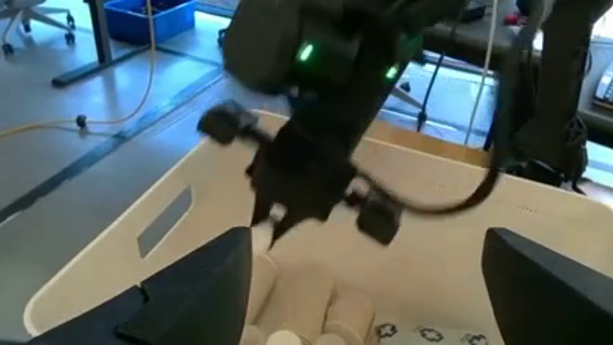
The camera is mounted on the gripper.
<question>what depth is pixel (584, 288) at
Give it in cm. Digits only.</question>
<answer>7.2</answer>
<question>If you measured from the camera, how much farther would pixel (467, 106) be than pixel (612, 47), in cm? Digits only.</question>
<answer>173.0</answer>
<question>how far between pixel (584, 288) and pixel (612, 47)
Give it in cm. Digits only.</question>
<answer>136.1</answer>
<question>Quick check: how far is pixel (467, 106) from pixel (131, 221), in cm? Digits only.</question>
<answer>281.6</answer>
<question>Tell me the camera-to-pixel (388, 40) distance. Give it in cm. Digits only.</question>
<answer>31.4</answer>
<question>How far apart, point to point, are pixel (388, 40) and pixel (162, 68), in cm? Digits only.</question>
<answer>289.6</answer>
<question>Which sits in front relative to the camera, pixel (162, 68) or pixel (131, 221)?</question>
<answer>pixel (131, 221)</answer>
